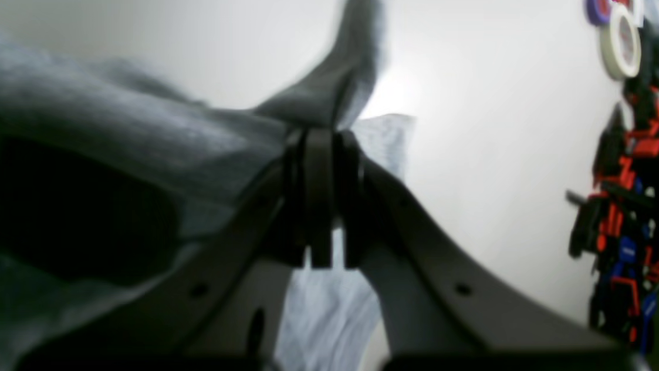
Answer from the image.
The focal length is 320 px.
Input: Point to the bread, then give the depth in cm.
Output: bread not visible
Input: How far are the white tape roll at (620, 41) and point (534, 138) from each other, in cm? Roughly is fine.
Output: about 34 cm
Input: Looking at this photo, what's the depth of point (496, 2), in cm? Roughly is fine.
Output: about 37 cm
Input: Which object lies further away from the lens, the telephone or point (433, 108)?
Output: no telephone visible
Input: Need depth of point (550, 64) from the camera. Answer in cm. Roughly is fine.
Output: about 44 cm
